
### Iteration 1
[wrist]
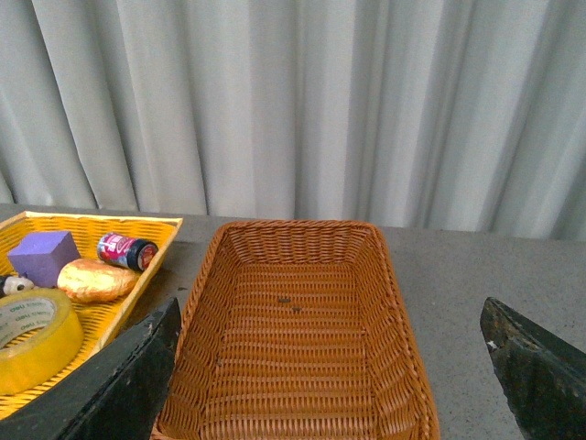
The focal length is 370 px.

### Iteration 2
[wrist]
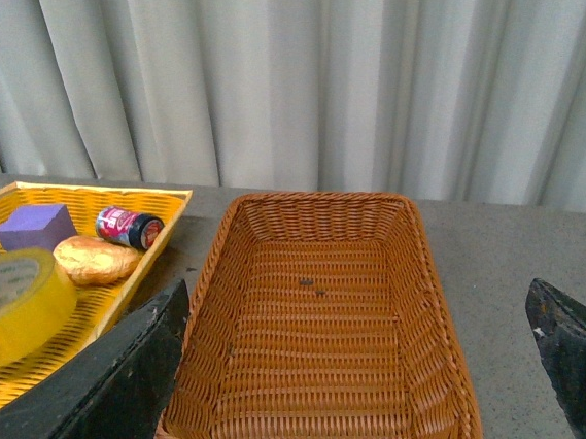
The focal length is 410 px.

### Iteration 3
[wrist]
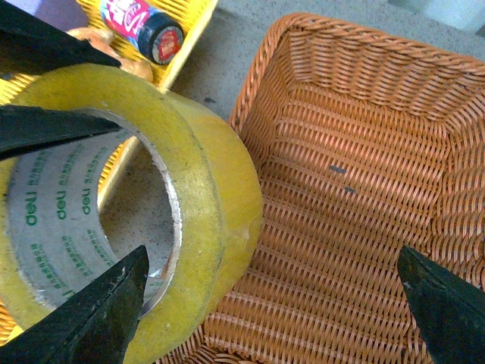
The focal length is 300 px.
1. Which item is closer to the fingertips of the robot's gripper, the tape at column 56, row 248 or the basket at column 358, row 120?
The tape
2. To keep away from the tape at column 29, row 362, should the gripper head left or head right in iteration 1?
Right
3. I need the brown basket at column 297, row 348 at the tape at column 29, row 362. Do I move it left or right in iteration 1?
Left
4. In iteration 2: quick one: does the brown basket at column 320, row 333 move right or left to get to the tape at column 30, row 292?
Left
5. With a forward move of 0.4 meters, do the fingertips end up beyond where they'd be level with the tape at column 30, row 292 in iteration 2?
Yes
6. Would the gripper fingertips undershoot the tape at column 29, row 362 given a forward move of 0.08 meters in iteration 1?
Yes
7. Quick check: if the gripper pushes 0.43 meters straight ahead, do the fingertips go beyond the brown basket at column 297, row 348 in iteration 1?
Yes
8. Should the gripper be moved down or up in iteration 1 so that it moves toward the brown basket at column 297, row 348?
Down
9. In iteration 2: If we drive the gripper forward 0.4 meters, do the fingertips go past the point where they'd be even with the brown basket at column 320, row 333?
Yes
